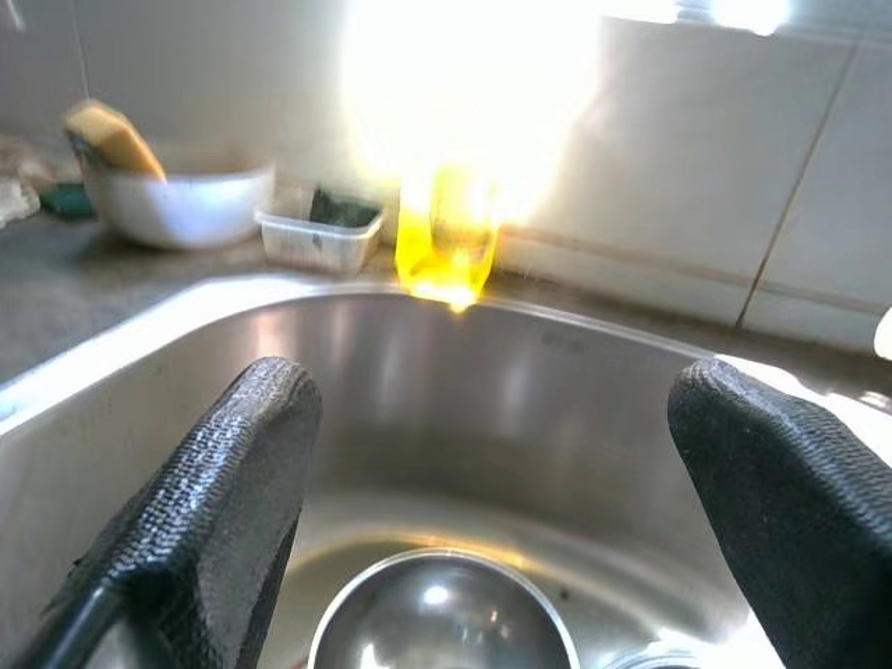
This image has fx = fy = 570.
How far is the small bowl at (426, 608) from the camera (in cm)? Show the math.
True size ~ 14.0 cm
Edges: (326, 608), (554, 608)
Size in pixels = 554 - 326 = 228 px
Distance from the camera = focal length * true size / size in pixels = 570 * 14.0 / 228 = 35.0 cm
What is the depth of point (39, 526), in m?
0.25
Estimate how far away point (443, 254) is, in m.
0.39
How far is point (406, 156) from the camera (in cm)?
43.7
